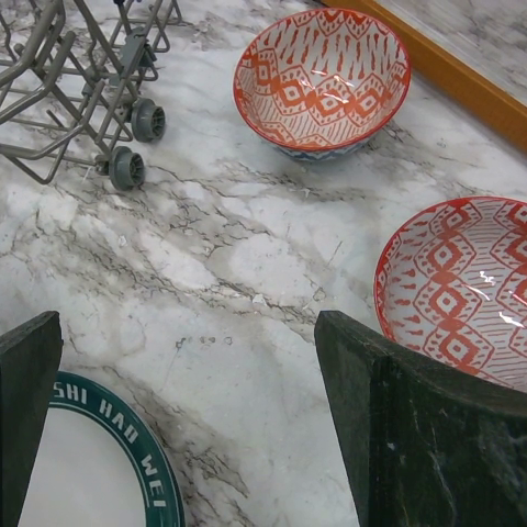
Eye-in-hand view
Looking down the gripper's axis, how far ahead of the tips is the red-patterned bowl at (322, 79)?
Looking down the gripper's axis, the fingertips are behind the red-patterned bowl at (322, 79) by 24.9 cm.
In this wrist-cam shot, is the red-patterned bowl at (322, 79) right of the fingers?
yes
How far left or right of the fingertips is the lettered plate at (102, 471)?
For the fingers to line up with the lettered plate at (102, 471), the hand should shift 6.5 cm to the left.
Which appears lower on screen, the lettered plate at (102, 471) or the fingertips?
In the photo, the lettered plate at (102, 471) appears lower than the fingertips.
